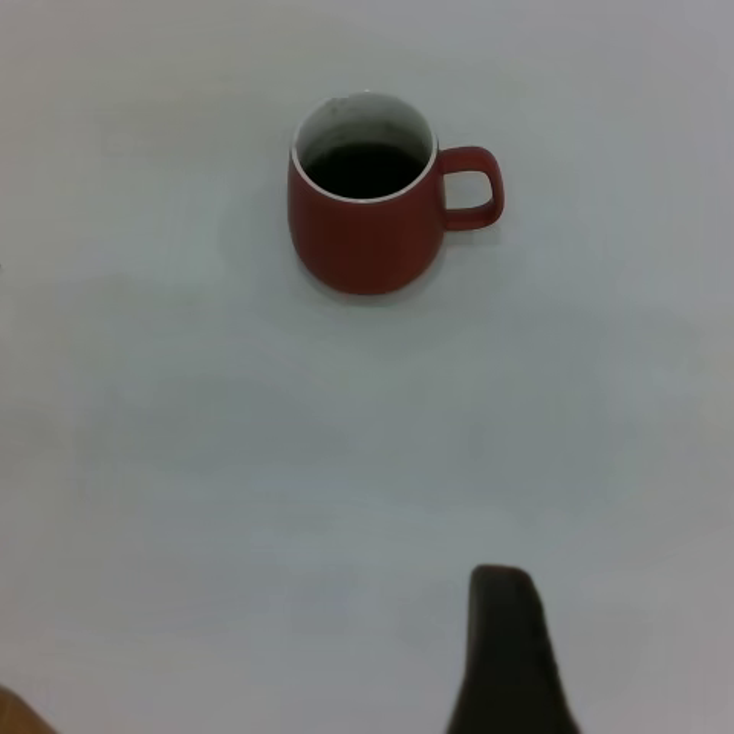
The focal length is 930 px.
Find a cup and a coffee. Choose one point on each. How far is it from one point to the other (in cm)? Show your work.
Cup: at (367, 245), depth ≈ 51.4 cm
Coffee: at (360, 168), depth ≈ 56.6 cm
Offset across the image ≈ 5.4 cm
Depth offset = 56.6 − 51.4 = 5.2 cm
Distance = √(offset across the image² + depth offset²) = √(5.4² + 5.2²) = 7.5 cm
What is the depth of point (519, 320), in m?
0.554
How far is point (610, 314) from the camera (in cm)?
55.4
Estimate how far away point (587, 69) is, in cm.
65.5
